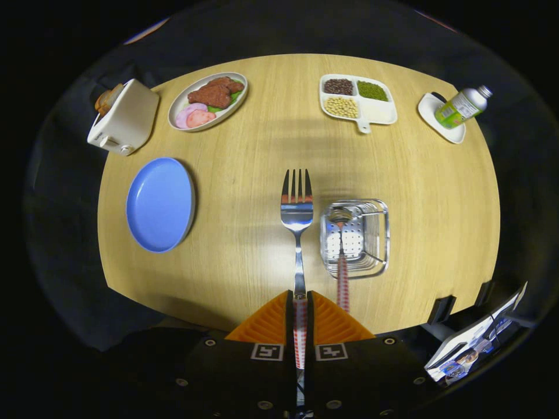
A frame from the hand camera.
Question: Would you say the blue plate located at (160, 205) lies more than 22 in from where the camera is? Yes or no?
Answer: no

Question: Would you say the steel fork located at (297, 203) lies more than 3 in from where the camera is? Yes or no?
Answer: yes

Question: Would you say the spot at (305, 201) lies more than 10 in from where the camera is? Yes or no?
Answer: no

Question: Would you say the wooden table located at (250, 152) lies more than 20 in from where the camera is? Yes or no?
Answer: no

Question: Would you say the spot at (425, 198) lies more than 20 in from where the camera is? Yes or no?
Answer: no

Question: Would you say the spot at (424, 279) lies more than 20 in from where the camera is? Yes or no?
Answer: no

